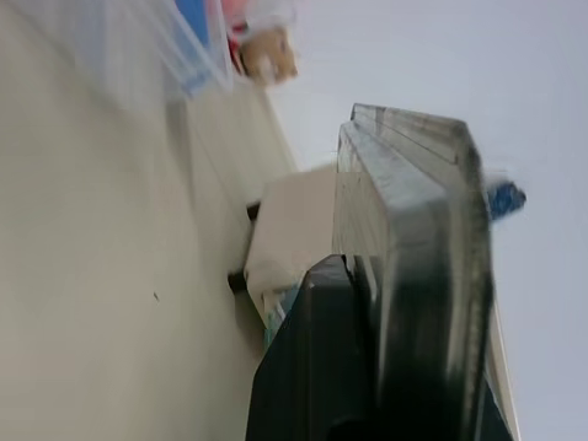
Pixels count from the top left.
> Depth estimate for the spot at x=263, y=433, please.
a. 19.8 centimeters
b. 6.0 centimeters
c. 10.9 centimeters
b
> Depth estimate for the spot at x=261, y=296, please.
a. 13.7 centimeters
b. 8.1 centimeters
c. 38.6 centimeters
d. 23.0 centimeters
c
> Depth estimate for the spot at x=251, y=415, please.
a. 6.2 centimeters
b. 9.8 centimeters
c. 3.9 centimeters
a
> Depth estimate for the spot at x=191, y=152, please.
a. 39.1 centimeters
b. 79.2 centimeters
a
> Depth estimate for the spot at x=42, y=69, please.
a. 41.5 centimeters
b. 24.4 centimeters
b
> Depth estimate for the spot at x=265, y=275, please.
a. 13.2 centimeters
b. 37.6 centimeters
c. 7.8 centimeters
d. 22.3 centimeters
b
